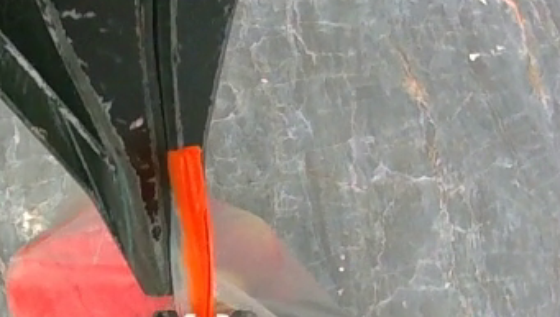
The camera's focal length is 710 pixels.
### How much distance lies between the spot at (x=511, y=92) and the spot at (x=329, y=40), point to point?
Options: 3 inches | 9 inches | 5 inches | 16 inches
5 inches

### Find the distance between the spot at (x=329, y=40) and the camera.
Options: 10 inches | 18 inches
18 inches

### Camera-to-spot at (x=391, y=117) range?
Options: 10 inches | 18 inches
18 inches

### ok so the spot at (x=230, y=0) and the spot at (x=457, y=41), which one is further away from the camera in this shot
Options: the spot at (x=457, y=41) | the spot at (x=230, y=0)
the spot at (x=457, y=41)

### Report the point-to-point distance between the spot at (x=71, y=64) and the spot at (x=457, y=41).
Options: 16 inches | 8 inches
16 inches

### How far from the camera would you say the spot at (x=71, y=64) is?
Options: 5 inches | 8 inches
5 inches

### how far is it the spot at (x=463, y=120) to the spot at (x=230, y=0)
Options: 15 inches | 8 inches
15 inches

### What distance is the spot at (x=463, y=120) from the camera at?
Options: 19 inches | 30 inches
19 inches

